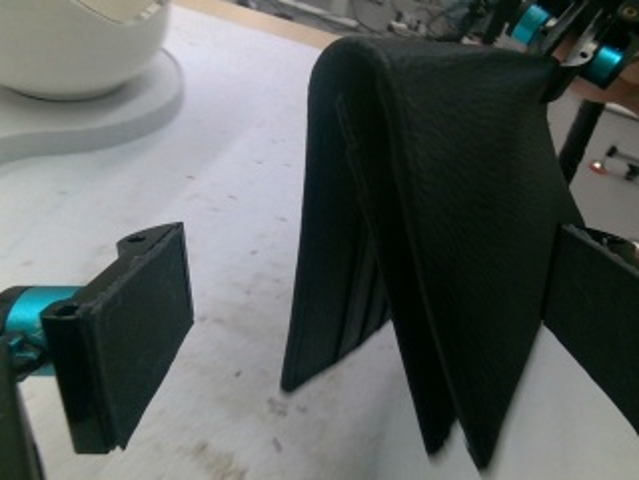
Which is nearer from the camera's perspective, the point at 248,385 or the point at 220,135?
the point at 248,385

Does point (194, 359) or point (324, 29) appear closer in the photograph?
point (194, 359)

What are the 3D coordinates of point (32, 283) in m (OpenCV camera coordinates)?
(-0.124, 0.019, 0.188)

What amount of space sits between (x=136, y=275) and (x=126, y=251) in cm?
1.1

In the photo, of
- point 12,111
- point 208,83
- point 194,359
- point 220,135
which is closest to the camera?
point 194,359

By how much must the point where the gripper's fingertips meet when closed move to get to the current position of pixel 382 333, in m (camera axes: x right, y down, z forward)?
(0.019, 0.037, 0.095)

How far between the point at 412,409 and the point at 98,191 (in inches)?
7.68

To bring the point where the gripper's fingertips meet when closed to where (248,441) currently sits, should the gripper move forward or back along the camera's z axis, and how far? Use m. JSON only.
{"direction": "forward", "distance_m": 0.047}

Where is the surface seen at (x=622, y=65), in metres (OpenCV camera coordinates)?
(0.141, -0.082, 0.198)

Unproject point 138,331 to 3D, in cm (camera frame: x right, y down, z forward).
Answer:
(-3.0, 1.5, 7.1)

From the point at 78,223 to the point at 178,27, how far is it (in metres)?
0.287

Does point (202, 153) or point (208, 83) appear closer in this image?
point (202, 153)

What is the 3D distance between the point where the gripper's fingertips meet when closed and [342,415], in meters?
0.088

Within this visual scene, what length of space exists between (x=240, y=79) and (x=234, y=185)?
5.83 inches

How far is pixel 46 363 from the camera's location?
0.065 metres

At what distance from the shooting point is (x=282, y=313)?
0.672 feet

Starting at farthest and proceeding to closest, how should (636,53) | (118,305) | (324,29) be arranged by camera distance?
(324,29) > (636,53) > (118,305)

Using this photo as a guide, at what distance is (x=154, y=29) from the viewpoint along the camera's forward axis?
0.853 ft

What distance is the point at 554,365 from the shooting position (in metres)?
0.220

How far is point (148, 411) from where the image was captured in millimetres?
160

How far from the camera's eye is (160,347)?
7.9cm

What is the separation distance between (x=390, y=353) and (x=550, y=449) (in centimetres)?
7.9

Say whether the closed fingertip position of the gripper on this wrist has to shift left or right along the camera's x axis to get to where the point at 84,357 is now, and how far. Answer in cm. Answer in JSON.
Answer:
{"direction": "left", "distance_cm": 4.4}

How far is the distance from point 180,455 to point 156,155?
0.183 m

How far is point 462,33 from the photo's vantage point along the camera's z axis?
2632mm

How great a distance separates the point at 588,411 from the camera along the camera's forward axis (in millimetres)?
202

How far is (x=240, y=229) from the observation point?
23.9 cm
